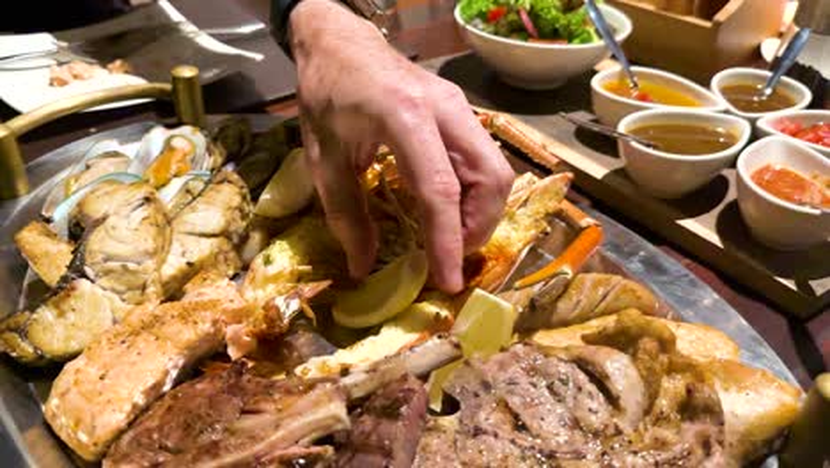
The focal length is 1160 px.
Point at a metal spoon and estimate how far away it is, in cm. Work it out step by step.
Location: (607, 130)
Edges: (559, 116), (658, 148)
Size in the image = √((658 − 559)² + (148 − 116)²) = 104 px
Physical size ≈ 7.5 cm
Depth = focal length × physical size / size in the image = 1160 × 7.5 / 104 = 83.7 cm
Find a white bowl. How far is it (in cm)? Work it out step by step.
Location: (626, 105)
Edges: (591, 96), (722, 101)
Size in the image = √((722 − 591)² + (101 − 96)²) = 131 px
Physical size ≈ 10.1 cm
Depth = focal length × physical size / size in the image = 1160 × 10.1 / 131 = 89.4 cm
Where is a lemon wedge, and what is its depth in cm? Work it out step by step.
Location: (476, 335)
Edges: (430, 406), (502, 300)
Size in the image = √((502 − 430)² + (406 − 300)²) = 128 px
Physical size ≈ 6.6 cm
Depth = focal length × physical size / size in the image = 1160 × 6.6 / 128 = 59.8 cm
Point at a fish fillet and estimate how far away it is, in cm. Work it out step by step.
Location: (137, 366)
Edges: (55, 431), (234, 288)
Size in the image = √((234 − 55)² + (431 − 288)²) = 229 px
Physical size ≈ 11.5 cm
Depth = focal length × physical size / size in the image = 1160 × 11.5 / 229 = 58.3 cm
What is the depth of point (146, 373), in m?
0.577
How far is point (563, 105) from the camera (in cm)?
96.5
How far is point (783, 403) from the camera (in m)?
0.569
